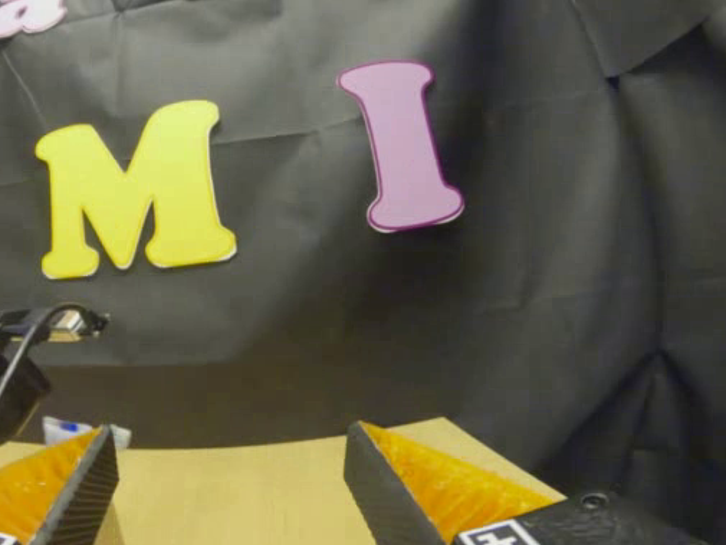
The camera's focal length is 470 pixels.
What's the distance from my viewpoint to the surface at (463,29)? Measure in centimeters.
Approximately 69.7 centimeters.
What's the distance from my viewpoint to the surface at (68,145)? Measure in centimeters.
Approximately 69.9 centimeters.
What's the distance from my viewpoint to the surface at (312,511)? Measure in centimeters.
Approximately 48.4 centimeters.
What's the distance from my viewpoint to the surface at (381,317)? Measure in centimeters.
Approximately 70.5 centimeters.
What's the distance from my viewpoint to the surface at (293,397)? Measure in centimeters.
Approximately 70.6 centimeters.
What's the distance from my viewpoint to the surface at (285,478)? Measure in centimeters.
Approximately 58.1 centimeters.
